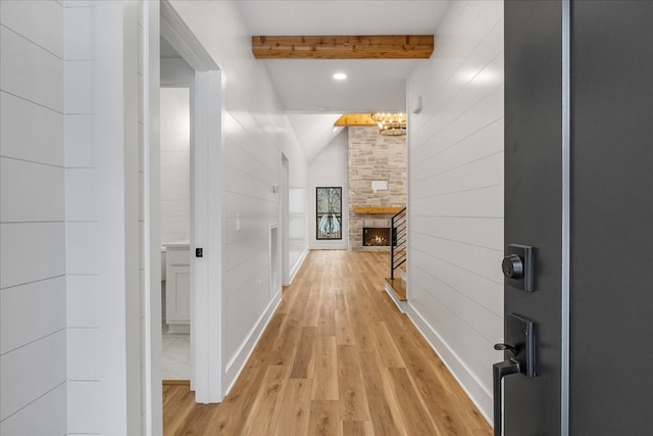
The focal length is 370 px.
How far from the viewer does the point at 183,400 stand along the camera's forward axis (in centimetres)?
229

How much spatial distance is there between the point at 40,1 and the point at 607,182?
141 cm

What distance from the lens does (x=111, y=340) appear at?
1.16m

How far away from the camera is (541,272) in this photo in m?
0.56

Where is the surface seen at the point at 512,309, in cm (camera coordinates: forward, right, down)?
(66, 34, 17)

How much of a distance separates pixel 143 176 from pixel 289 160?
5.29 meters

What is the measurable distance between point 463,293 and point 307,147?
792cm

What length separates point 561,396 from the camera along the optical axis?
0.52 m

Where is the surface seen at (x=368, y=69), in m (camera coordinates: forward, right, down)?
(3.95, 0.46, -1.60)

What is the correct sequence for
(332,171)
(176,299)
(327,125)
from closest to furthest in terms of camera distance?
1. (176,299)
2. (327,125)
3. (332,171)

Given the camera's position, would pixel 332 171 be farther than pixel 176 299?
Yes

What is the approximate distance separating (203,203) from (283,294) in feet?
11.0

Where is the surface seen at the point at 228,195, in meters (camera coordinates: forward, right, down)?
(2.43, -0.65, -0.15)

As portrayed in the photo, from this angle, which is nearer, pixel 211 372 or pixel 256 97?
pixel 211 372

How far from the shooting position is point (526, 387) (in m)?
0.60

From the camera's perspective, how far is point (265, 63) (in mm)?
3775

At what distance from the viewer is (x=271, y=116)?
443 centimetres

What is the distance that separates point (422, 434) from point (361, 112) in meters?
4.52

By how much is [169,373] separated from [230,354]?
22.7 inches

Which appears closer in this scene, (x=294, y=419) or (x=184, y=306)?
(x=294, y=419)

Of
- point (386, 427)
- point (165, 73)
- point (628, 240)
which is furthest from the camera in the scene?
point (165, 73)

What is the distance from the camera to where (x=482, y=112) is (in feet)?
6.98

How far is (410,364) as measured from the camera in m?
2.84
